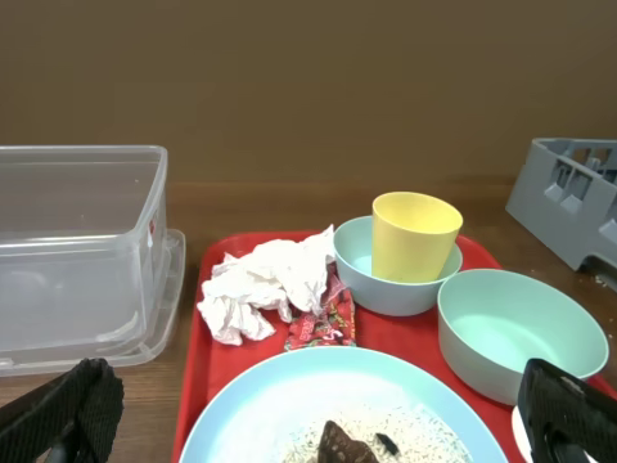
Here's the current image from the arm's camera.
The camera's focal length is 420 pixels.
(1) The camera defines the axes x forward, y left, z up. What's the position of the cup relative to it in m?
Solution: [0.336, -0.084, -0.013]
